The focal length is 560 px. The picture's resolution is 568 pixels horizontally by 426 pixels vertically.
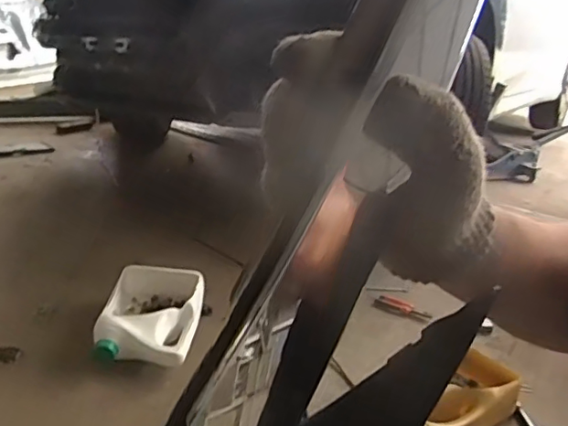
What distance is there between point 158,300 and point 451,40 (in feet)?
3.015

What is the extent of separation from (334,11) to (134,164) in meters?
1.349

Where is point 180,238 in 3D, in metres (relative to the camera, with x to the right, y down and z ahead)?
(-0.360, 0.088, 1.944)

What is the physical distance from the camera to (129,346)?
1.155 m

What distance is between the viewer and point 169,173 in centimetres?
258.4

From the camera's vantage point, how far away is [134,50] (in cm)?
171.4

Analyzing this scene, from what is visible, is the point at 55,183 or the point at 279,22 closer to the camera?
the point at 279,22

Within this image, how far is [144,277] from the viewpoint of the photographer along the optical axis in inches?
55.38

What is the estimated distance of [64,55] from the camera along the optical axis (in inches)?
73.41

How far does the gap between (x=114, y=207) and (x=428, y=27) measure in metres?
1.519

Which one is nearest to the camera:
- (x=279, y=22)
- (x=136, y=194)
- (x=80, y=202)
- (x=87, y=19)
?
(x=279, y=22)

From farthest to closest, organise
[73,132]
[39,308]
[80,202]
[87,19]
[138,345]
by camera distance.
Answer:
[73,132] > [80,202] > [87,19] > [39,308] > [138,345]

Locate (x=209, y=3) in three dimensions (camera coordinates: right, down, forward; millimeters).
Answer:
(-212, -599, 1593)

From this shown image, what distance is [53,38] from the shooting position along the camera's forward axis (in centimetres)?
182.9

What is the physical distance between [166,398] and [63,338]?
14.51 inches

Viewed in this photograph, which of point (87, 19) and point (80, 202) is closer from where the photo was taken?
point (87, 19)

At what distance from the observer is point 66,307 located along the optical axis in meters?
1.379

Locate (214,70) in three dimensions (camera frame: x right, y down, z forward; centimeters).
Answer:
(-19.9, -40.8, 160.0)

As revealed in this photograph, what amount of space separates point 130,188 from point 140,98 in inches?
23.66

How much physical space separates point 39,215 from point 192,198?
0.720 metres

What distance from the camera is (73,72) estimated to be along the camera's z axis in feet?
6.151

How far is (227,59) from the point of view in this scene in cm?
157.5

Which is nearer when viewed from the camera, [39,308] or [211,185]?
[39,308]
